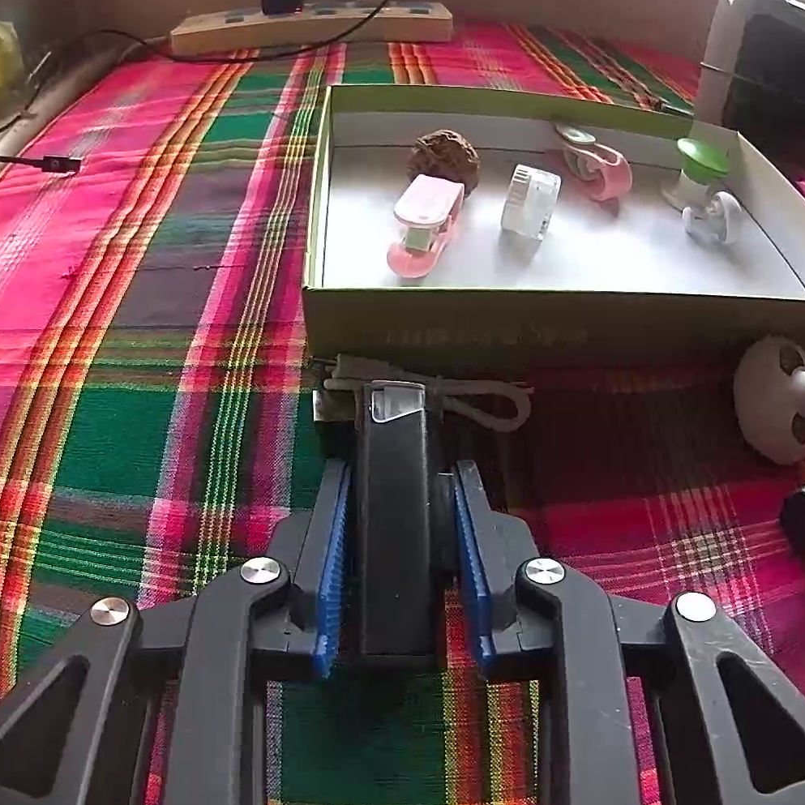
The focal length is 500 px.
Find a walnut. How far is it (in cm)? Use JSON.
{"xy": [442, 155], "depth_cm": 19.2}
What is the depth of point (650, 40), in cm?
47.3
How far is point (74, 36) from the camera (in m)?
0.38
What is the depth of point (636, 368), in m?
0.16
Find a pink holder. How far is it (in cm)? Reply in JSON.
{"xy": [429, 209], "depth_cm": 16.4}
